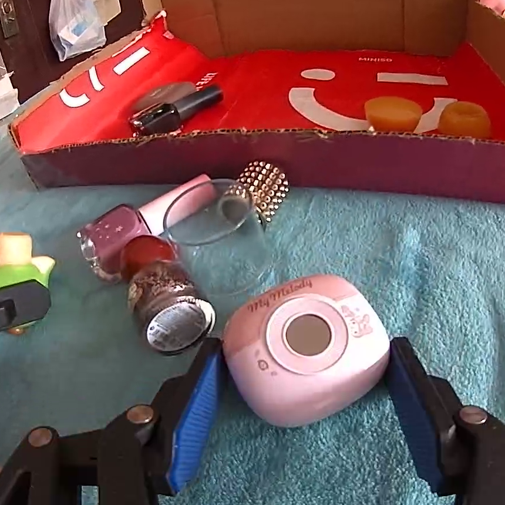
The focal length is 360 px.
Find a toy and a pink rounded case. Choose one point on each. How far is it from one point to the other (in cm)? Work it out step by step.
Toy: pixel (10, 273), depth ≈ 12.4 cm
Pink rounded case: pixel (304, 346), depth ≈ 10.3 cm
Gap in the image plane ≈ 13.5 cm
Depth gap = 12.4 - 10.3 = 2.1 cm
Distance = √(gap in the image plane² + depth gap²) = √(13.5² + 2.1²) = 13.7 cm
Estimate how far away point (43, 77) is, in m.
0.784
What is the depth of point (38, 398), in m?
0.115
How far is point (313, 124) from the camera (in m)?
0.236
